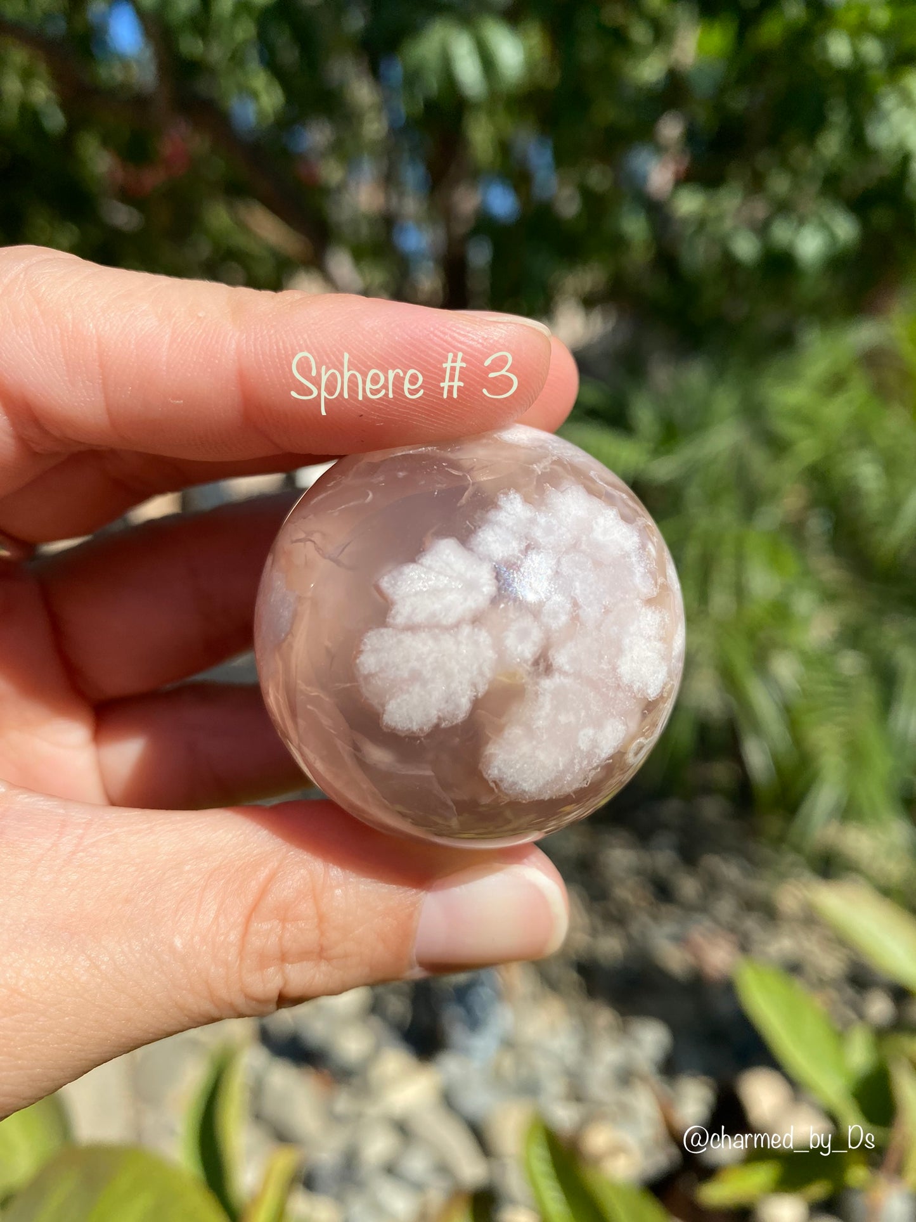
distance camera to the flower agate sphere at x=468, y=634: 119 mm
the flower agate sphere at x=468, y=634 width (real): 47 mm
